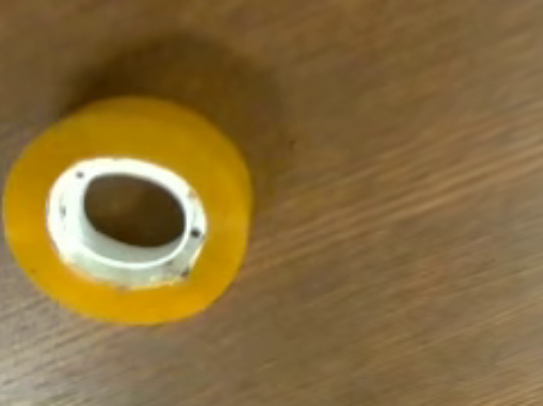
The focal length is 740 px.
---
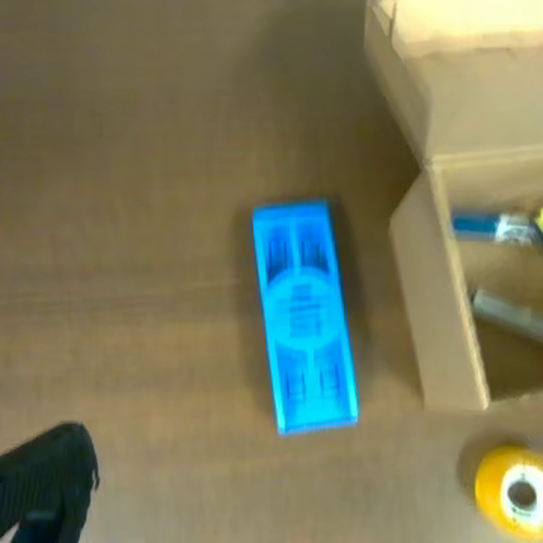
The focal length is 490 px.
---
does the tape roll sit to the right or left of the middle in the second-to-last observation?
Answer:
left
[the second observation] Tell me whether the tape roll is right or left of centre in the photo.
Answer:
right
